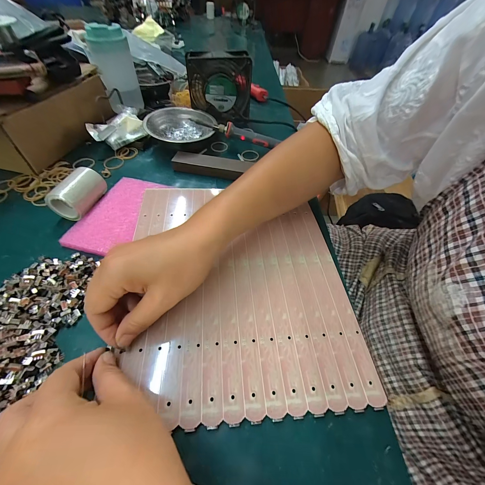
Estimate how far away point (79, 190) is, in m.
0.29
